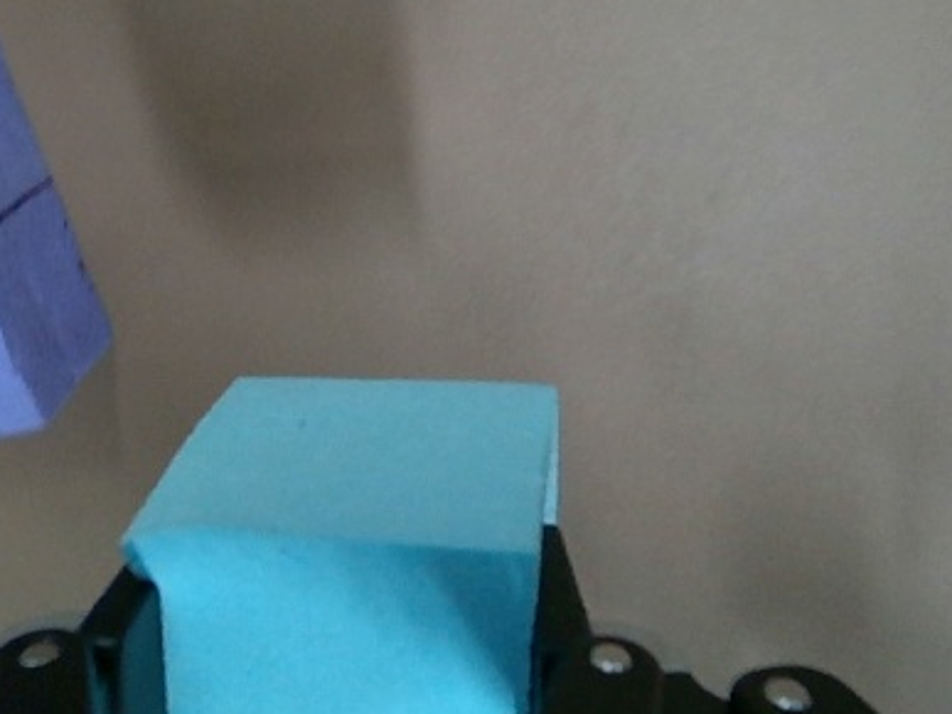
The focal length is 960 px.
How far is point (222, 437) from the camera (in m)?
0.154
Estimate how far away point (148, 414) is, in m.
0.335
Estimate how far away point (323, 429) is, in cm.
15.7
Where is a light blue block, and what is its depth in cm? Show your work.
Position in the image: (335, 537)
Edge pixels: (163, 600), (535, 600)
Size in the image = 535 − 163 = 372 px
True size ≈ 5.2 cm
Distance = focal length × true size ÷ size in the image = 960 × 5.2 ÷ 372 = 13.4 cm
